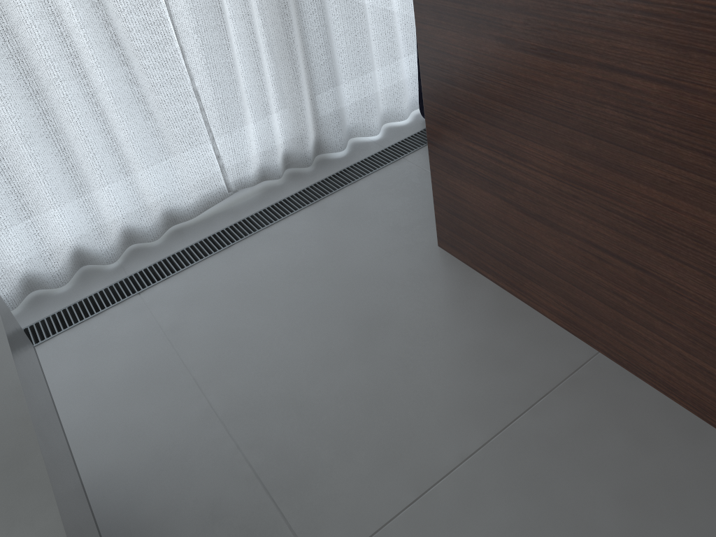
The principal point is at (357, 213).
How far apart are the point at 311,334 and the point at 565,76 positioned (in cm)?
92

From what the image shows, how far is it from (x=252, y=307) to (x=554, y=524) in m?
0.97

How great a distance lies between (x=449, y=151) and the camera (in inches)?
63.4

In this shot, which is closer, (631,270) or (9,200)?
(631,270)

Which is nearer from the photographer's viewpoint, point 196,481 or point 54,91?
point 196,481

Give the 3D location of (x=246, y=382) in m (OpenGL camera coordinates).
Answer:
(-0.28, -0.43, -1.56)

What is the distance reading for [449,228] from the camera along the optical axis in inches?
70.2

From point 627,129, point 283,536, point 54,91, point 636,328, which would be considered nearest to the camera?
point 627,129

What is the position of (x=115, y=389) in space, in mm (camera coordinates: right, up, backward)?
(-631, -459, -1608)

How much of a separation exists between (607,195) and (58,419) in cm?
113

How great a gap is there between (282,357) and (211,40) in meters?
1.03

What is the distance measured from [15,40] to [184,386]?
1.01m

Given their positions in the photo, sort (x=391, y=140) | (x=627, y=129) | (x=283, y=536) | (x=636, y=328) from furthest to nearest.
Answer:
(x=391, y=140), (x=636, y=328), (x=283, y=536), (x=627, y=129)

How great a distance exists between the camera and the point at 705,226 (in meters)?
1.07

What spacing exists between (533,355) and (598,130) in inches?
23.3

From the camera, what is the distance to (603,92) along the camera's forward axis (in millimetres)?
1124

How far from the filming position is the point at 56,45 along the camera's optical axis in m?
1.72

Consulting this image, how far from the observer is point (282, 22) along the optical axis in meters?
2.06

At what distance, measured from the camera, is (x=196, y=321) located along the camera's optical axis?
177cm

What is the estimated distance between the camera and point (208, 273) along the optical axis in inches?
76.7

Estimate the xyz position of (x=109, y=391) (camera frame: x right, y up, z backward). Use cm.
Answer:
(-65, -46, -160)

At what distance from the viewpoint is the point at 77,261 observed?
2.04 m

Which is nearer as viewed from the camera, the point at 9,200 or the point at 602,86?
the point at 602,86
